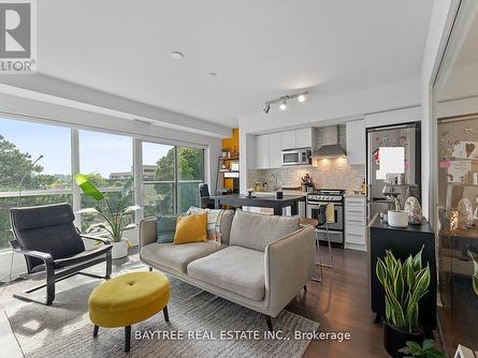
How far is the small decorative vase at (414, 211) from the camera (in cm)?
194.6
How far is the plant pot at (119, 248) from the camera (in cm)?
364.8
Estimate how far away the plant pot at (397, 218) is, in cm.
187.3
